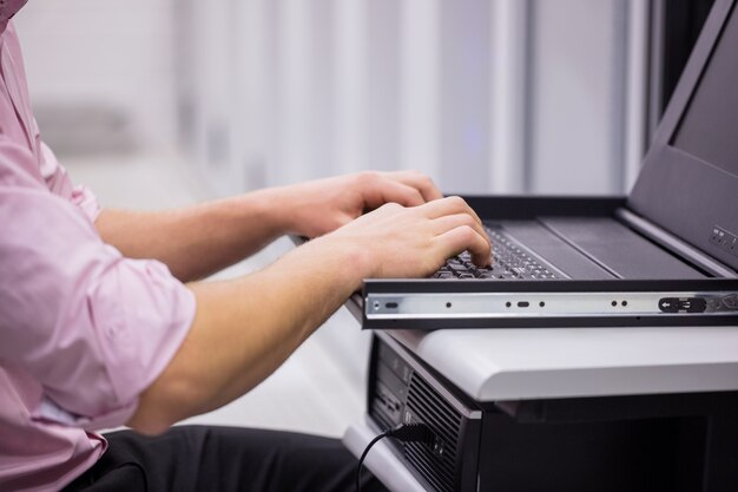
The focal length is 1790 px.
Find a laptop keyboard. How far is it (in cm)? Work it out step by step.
Position in the image: (500, 263)
Edges: (433, 275), (559, 275)
Size in pixels = 559 − 433 = 126 px
Physical size ≈ 12.5 cm
Depth = focal length × physical size ÷ size in pixels = 1790 × 12.5 ÷ 126 = 177.6 cm
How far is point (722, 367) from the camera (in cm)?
153.7
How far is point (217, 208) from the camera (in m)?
2.08
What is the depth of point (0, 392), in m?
1.70
